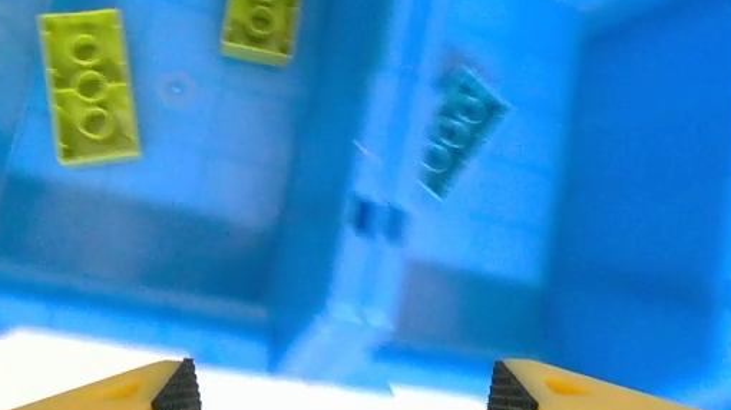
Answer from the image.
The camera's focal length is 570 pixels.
[request] Should someone behind the camera, looking the same way, grab the lime green lego at pixel (89, 82) with their right or left hand to avoid reaching across their body?
[reply] left
[request] Suppose the lime green lego at pixel (89, 82) gets bumped rightward in the photo. Does that move it toward the centre?
[reply] yes
